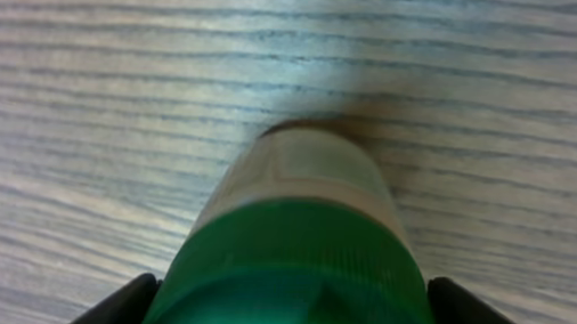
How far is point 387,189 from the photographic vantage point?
0.146m

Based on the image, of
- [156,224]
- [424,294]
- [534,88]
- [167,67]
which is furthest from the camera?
[156,224]

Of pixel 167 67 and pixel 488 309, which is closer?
pixel 488 309

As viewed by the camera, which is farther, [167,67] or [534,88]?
[167,67]

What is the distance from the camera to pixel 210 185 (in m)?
0.166

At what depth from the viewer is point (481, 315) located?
0.072m

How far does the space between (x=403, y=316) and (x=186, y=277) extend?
0.131 feet

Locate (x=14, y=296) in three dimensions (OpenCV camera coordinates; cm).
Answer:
(-15.2, 7.5, 21.1)

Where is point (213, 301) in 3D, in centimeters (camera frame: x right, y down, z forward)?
(-1.3, 2.4, 6.4)

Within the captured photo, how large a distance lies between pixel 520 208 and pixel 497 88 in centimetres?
5.0

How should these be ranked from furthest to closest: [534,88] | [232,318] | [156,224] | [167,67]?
[156,224], [167,67], [534,88], [232,318]

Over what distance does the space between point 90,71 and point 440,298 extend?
15.6 cm

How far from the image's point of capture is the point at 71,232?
0.189 m

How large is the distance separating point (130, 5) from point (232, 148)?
68 millimetres

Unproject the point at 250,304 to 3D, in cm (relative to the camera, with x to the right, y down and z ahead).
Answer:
(-0.6, 2.4, 6.3)

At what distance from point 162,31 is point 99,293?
0.141 meters

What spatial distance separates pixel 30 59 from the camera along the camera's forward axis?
16.2 cm

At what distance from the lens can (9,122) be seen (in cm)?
17.4

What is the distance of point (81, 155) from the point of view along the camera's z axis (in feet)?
0.568

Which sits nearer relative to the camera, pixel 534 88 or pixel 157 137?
pixel 534 88

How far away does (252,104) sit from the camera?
151mm

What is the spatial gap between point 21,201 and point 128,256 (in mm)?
60

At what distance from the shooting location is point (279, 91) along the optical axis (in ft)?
0.482
